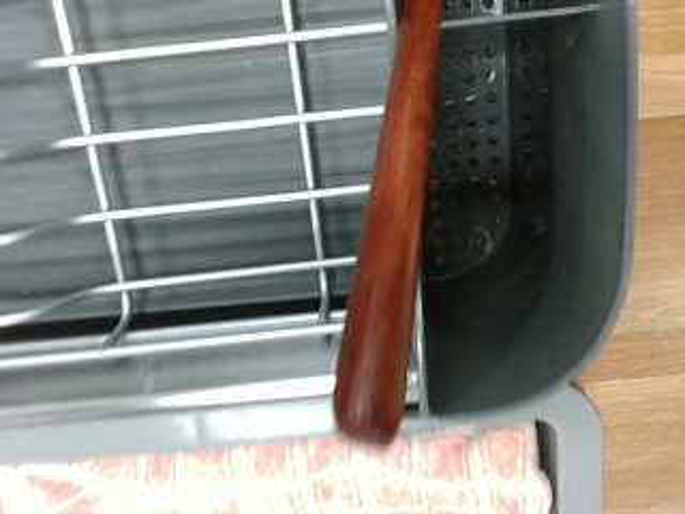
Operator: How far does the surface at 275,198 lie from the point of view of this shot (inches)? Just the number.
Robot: 10.4
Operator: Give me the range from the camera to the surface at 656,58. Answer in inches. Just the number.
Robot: 11.8
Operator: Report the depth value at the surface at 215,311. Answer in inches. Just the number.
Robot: 11.3
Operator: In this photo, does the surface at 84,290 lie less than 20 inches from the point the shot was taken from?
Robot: Yes.
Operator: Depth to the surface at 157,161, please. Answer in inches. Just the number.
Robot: 11.0
